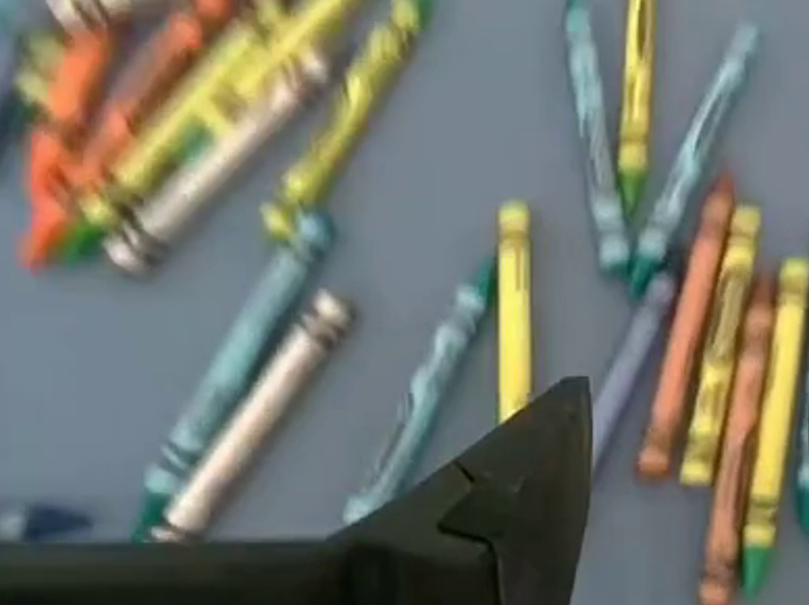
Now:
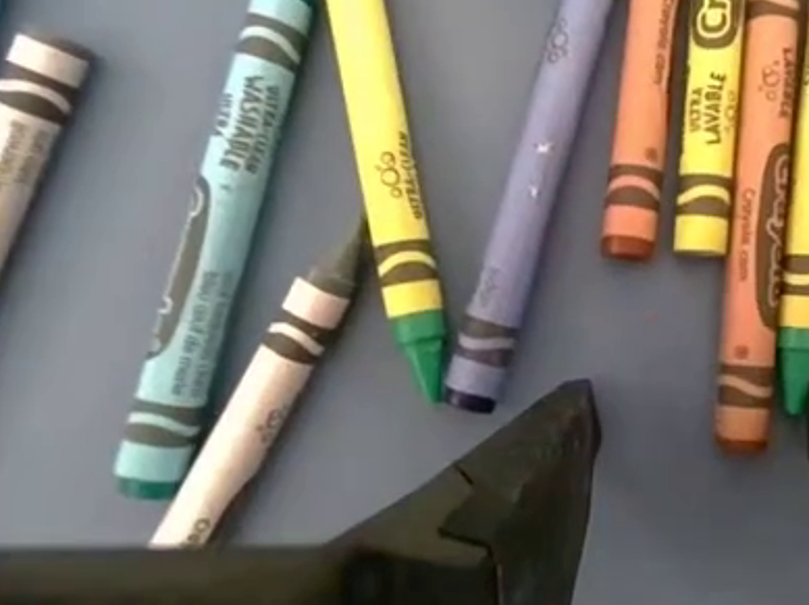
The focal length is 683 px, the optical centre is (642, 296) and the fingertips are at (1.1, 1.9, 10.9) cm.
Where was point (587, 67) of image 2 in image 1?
[640, 362]
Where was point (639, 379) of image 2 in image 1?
[651, 559]
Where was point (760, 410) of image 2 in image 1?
[726, 588]
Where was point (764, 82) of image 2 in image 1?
[744, 390]
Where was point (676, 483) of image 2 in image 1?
out of view
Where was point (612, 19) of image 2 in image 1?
[658, 338]
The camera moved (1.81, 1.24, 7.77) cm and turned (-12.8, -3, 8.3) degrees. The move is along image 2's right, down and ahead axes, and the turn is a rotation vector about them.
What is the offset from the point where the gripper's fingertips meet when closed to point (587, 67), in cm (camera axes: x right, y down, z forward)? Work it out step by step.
Match in image 1: (640, 362)
Lens distortion: small
Corrected for the turn = (640, 362) rotated by (12.8, 3, -8.3) degrees = (674, 206)
Disparity in y = 206 - 67 = 139 px
Pixels from centre = 206 - 296 = -90 px
Depth = (focal length × move down - pixels from centre × move ahead) / disparity = (683 × 1.24 - (-90) × 7.77) / 139 = (846.92 - (-699.3)) / 139 = 1546.22 / 139 = 11.1 cm
Right of the camera = (x - centre x) × depth / focal length = (587 - 642) × 11.1 / 683 = -0.9 cm
Down from the camera = (y - centre y) × depth / focal length = (67 - 296) × 11.1 / 683 = -3.7 cm
From the fingertips = (right, down, depth) - fingertips = (-0.9, -3.7, 11.1) - (1.1, 1.9, 10.9) = (-2.0, -5.6, 0.2) cm
Is that point where the fingertips would close? no
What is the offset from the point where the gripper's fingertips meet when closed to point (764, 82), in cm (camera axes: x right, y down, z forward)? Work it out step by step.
Match in image 1: (744, 390)
Lens distortion: small
Corrected for the turn = (744, 390) rotated by (12.8, 3, -8.3) degrees = (782, 219)
Disparity in y = 219 - 82 = 137 px
Pixels from centre = 219 - 296 = -77 px
Depth = (focal length × move down - pixels from centre × move ahead) / disparity = (683 × 1.24 - (-77) × 7.77) / 137 = (846.92 - (-598.29)) / 137 = 1445.21 / 137 = 10.5 cm
Right of the camera = (x - centre x) × depth / focal length = (764 - 642) × 10.5 / 683 = 1.9 cm
Down from the camera = (y - centre y) × depth / focal length = (82 - 296) × 10.5 / 683 = -3.3 cm
From the fingertips = (right, down, depth) - fingertips = (1.9, -3.3, 10.5) - (1.1, 1.9, 10.9) = (0.8, -5.2, -0.4) cm
Is that point where the fingertips would close? no
